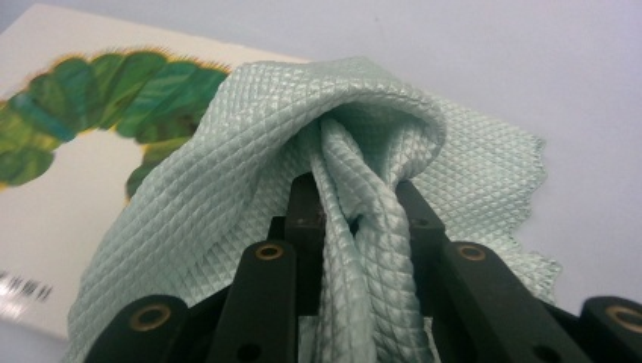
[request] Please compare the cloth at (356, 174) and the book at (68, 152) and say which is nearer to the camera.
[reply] It looks like the cloth is nearer.
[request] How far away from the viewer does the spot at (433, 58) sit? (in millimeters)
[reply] About 165 millimeters from the camera.
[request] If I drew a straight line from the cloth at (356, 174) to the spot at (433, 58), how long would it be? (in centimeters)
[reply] About 11.6 centimeters, straight-line.
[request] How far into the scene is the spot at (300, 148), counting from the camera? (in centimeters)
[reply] 9.2 centimeters from the camera.
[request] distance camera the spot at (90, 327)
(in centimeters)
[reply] About 8.1 centimeters from the camera.
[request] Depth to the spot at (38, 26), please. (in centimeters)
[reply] Depth: 15.5 centimeters.
